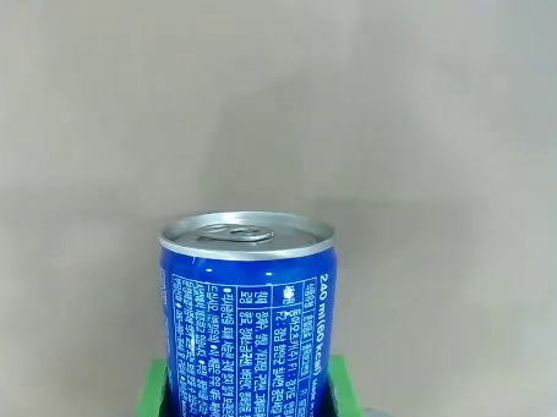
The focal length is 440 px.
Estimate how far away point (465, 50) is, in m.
0.153
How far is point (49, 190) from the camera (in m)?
0.187
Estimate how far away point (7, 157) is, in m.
0.184
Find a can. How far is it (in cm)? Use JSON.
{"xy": [246, 276], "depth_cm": 10.4}
